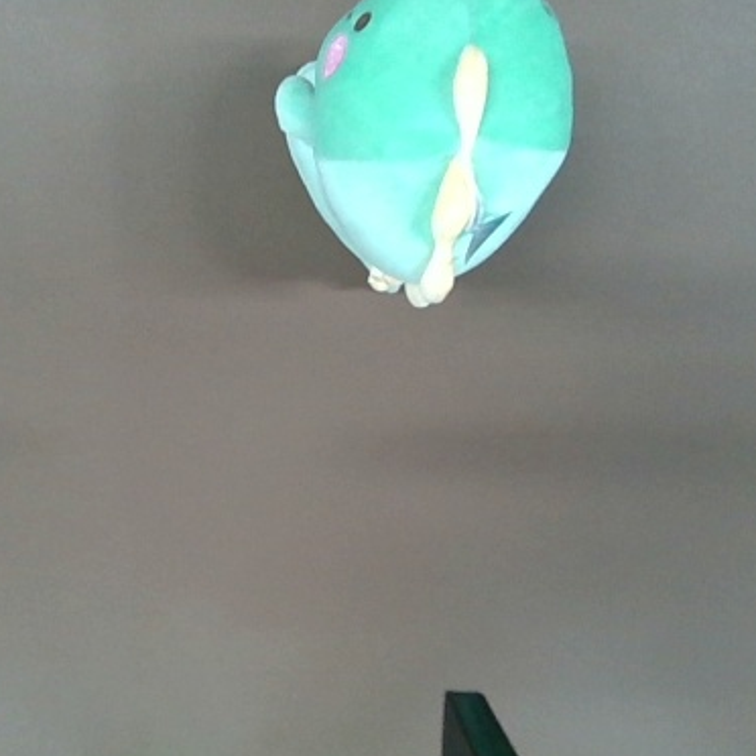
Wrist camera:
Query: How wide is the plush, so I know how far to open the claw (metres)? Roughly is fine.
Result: 0.12 meters
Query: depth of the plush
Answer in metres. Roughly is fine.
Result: 0.28 meters
